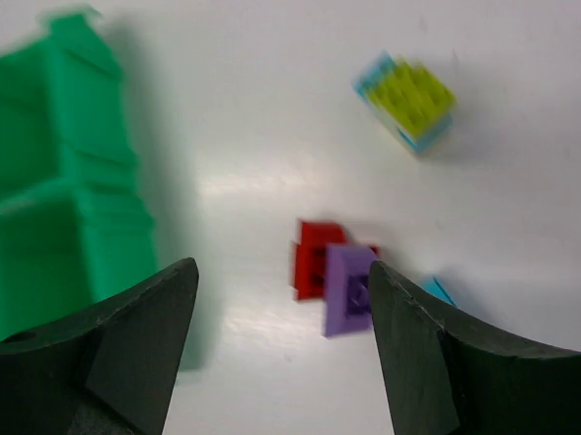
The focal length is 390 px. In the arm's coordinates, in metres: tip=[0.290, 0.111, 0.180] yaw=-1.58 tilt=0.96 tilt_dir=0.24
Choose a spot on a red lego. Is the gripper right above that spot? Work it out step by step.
Red lego: at (315, 257)
Going straight down, the gripper lands at: (345, 256)
Error right in the image ≈ -0.026 m
Error up in the image ≈ -0.002 m
Image right, in the arm's axes = (cos(yaw), sin(yaw)) = (cos(-1.58), sin(-1.58)) = (-0.009, -1.000)
Image up, in the arm's axes = (-sin(yaw), cos(yaw)) = (1.000, -0.009)
Move = error right * image right + error up * image up = -0.026 * (-0.009, -1.000) + (-0.002) * (1.000, -0.009) = (-0.002, 0.026) m
New position = tip + move = (0.290, 0.111) + (-0.002, 0.026) = (0.288, 0.137) m
Distance to move = sqrt((-0.002)^2 + 0.026^2) = 0.026 m
Lined up (within 0.02 m)? 0.026 >= 0.02, so no
